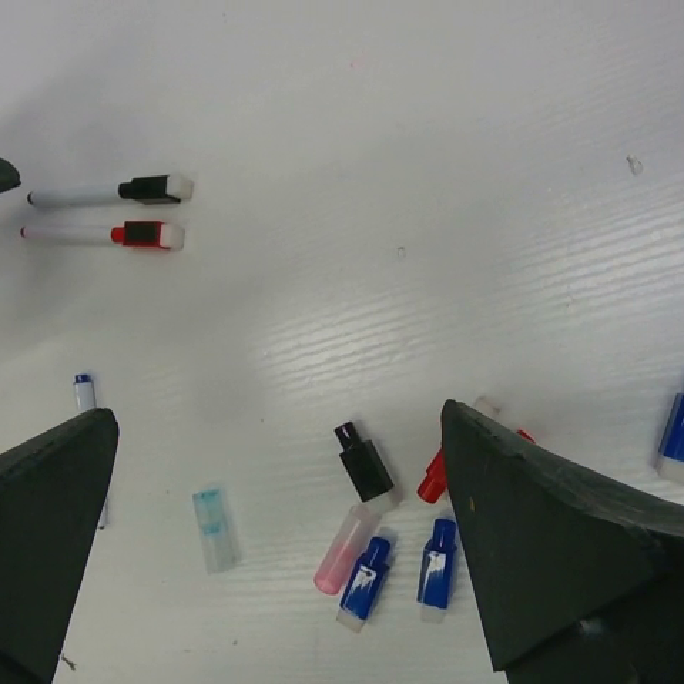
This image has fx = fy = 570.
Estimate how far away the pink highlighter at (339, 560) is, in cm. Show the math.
Actual size ~ 4.3 cm
Opposite edges: (323, 592), (367, 509)
Apparent size = sqrt((367 - 323)**2 + (592 - 509)**2) = 94 px
Depth = focal length * actual size / apparent size = 570 * 4.3 / 94 = 26.1 cm
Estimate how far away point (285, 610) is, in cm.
26.1
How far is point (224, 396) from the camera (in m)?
0.277
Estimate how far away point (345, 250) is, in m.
0.252
